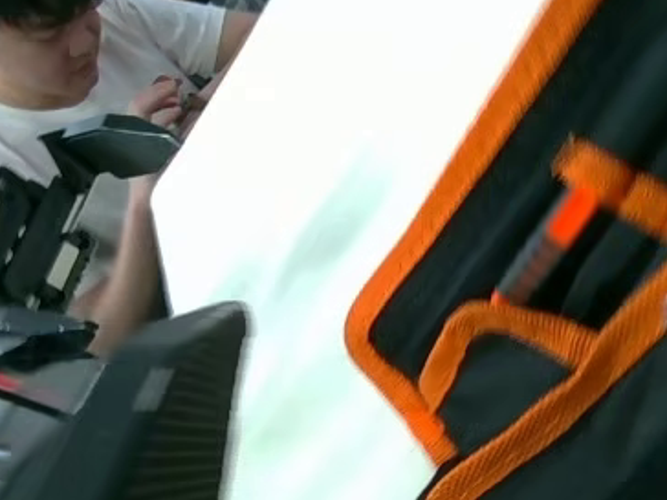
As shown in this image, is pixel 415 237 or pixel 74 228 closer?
pixel 415 237

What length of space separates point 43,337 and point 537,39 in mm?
168

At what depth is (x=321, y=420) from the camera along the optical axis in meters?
0.283

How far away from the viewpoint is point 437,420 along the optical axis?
204 millimetres

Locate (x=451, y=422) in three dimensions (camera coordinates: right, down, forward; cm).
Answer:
(3.3, 4.8, 19.8)

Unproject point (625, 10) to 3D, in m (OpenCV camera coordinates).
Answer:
(0.071, -0.058, 0.174)

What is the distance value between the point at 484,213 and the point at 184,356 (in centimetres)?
13.5

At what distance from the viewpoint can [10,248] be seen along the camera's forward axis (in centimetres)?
29.0

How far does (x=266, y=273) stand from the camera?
40.2cm

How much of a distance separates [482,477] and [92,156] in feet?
0.682

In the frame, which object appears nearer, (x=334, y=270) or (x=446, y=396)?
(x=446, y=396)

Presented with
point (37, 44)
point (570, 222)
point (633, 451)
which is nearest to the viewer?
point (633, 451)

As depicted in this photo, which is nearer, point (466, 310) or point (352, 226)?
point (466, 310)

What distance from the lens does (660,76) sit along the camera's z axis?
168mm

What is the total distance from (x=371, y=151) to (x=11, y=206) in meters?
0.161

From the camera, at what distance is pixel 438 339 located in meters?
0.202

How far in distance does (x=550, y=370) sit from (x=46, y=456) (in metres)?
0.131

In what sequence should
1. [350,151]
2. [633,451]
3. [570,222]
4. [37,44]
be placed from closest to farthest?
[633,451] → [570,222] → [350,151] → [37,44]

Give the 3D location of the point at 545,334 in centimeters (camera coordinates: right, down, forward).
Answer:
(5.2, 2.1, 17.5)

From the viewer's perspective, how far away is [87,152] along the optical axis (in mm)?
300

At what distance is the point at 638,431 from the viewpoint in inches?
5.57

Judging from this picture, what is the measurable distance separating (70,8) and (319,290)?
2.448 ft

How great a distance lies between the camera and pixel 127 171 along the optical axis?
296mm
